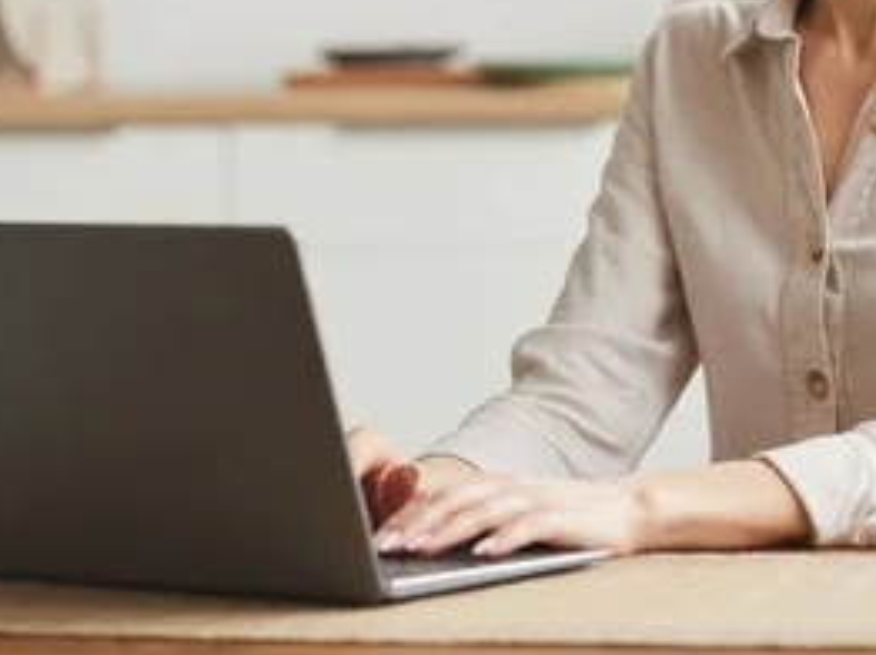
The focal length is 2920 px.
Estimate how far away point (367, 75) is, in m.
4.133
